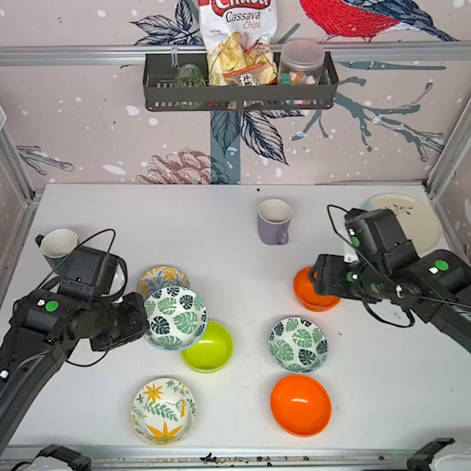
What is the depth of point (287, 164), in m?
1.25
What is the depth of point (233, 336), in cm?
94.7
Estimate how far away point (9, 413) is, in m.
0.45
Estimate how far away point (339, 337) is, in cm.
94.5
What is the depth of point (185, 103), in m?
0.90
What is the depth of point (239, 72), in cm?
85.5
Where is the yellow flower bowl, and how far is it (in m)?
(164, 411), 0.829 m
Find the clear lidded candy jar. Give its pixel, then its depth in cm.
(302, 60), 83.0 cm
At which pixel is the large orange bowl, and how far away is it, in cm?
(300, 404), 82.5 cm
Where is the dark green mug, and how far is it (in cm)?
(60, 246), 101.6 cm
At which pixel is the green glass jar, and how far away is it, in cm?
(189, 76), 95.0 cm
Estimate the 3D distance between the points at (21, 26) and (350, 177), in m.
0.95
